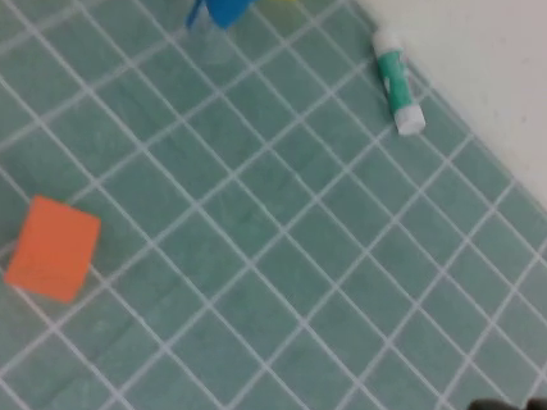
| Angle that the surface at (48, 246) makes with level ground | 6 deg |
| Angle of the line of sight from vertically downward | 42 deg |
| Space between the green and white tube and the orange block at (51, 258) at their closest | 286 mm |
